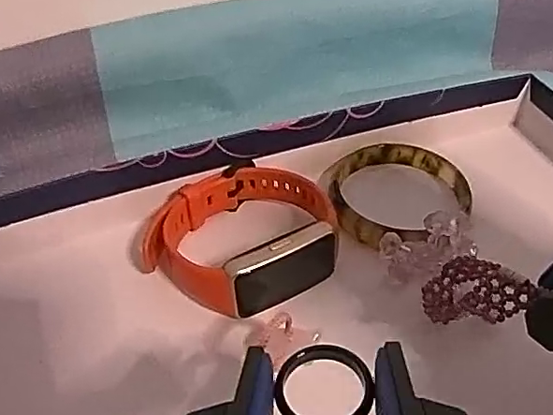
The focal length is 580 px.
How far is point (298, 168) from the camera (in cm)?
24.9
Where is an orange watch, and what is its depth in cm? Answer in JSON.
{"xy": [270, 273], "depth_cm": 19.4}
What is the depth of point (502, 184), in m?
0.262
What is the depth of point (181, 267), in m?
0.197
